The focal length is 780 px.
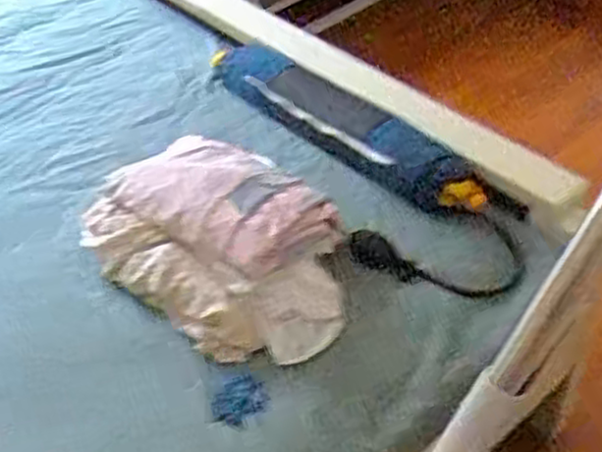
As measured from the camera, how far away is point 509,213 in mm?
1004

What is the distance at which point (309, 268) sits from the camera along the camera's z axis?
0.938 m

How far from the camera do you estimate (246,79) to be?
4.080 ft

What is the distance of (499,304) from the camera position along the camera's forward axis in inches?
36.75

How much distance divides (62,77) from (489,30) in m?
0.826

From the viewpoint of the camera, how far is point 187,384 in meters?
0.867

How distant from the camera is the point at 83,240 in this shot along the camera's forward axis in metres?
1.023

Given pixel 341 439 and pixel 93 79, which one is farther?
pixel 93 79

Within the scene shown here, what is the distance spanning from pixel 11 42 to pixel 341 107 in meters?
0.634

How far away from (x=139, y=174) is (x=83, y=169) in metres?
0.206

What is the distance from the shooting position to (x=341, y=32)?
229.3 cm

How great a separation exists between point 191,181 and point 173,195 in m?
0.033

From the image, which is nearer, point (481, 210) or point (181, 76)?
point (481, 210)

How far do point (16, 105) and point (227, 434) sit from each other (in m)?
0.722

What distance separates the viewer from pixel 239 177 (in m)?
0.993

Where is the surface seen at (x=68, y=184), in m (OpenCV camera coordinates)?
(-0.341, -0.061, 1.145)

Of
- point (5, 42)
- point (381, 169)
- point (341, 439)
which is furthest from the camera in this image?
point (5, 42)

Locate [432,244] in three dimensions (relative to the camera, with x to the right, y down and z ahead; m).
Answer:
(0.169, 0.023, 0.995)

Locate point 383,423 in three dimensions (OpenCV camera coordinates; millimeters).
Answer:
(90, 214, 845)

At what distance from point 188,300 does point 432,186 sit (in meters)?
0.354

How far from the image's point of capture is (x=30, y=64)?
1.361 metres

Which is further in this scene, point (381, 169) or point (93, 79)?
point (93, 79)

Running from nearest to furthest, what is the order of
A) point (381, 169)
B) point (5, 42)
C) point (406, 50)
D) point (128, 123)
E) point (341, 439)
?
point (341, 439) < point (381, 169) < point (128, 123) < point (5, 42) < point (406, 50)
